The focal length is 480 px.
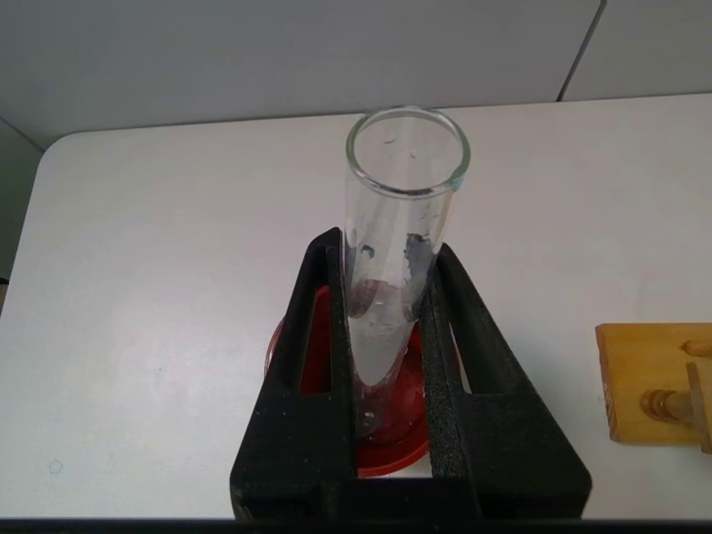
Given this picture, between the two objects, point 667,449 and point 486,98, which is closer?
point 667,449

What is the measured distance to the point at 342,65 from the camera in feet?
0.987

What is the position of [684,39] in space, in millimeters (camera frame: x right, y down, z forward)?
(189, -131, 279)

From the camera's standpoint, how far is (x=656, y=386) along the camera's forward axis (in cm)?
26.0

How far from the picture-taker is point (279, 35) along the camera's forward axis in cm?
27.5

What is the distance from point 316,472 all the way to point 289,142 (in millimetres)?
308

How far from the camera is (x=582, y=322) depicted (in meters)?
0.289

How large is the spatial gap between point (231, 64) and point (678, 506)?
356 mm

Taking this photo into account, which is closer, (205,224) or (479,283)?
(479,283)

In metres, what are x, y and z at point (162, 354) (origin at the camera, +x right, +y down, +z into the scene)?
(-0.127, 0.057, 0.308)

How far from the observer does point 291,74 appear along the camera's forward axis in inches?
12.14

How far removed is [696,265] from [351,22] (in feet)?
0.814

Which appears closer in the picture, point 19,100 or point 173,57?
point 173,57

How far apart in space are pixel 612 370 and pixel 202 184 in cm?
28.9

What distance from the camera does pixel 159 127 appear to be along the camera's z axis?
366 mm

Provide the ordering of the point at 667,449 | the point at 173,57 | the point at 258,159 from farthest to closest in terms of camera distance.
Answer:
the point at 258,159 → the point at 173,57 → the point at 667,449

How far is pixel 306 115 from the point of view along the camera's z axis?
13.93 inches

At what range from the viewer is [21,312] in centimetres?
32.7

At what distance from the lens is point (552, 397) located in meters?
0.278

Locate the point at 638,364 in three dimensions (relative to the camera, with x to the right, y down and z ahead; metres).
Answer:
(0.153, 0.053, 0.265)

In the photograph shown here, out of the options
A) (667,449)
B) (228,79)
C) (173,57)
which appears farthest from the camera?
(228,79)

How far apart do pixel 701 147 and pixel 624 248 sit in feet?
0.291

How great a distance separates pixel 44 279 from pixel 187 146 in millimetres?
141
